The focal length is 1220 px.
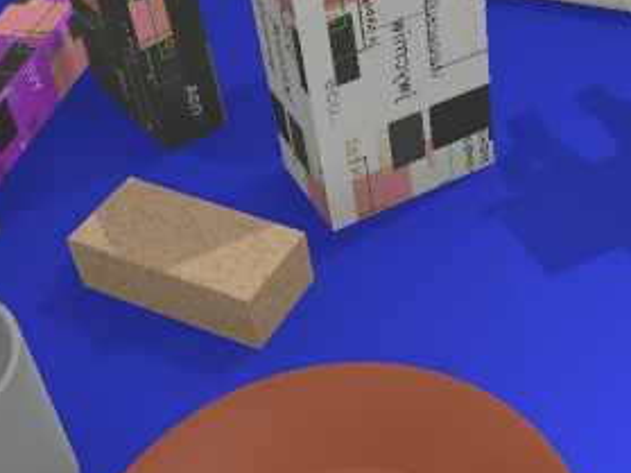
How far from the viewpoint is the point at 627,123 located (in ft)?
2.157

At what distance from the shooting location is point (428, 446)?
51.5 cm

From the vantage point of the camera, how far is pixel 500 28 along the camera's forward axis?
2.421 feet

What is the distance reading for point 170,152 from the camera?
2.269 feet

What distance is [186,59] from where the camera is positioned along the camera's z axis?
0.663m

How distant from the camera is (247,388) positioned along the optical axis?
0.540m

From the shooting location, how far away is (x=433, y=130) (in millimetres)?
615

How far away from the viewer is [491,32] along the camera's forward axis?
2.414 ft
